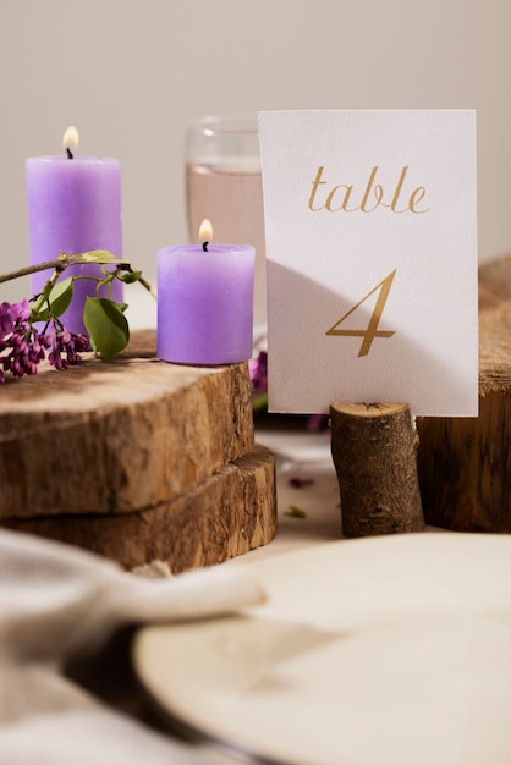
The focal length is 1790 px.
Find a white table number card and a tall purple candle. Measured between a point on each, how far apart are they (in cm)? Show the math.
White table number card: pixel (371, 259), depth: about 90.3 cm
Tall purple candle: pixel (75, 220), depth: about 93.5 cm
Offset across the image: about 15.4 cm
Depth offset = 93.5 - 90.3 = 3.2 cm
Straight-line distance = sqrt(offset across the image^2 + depth offset^2) = sqrt(15.4^2 + 3.2^2) = 15.7 cm
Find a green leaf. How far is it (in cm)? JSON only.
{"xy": [105, 325], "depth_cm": 89.6}
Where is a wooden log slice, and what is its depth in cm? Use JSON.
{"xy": [375, 468], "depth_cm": 89.0}
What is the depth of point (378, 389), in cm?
91.1
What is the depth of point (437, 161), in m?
0.896
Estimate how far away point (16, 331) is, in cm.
86.2
